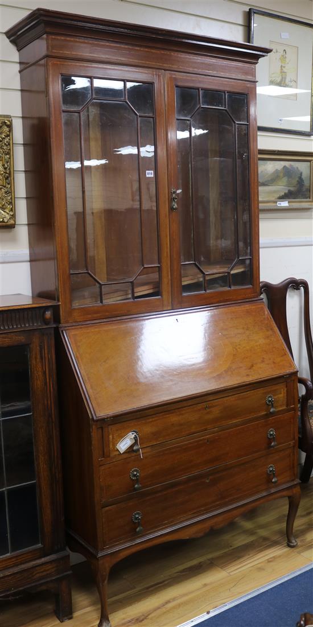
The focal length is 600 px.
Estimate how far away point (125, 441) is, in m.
2.193
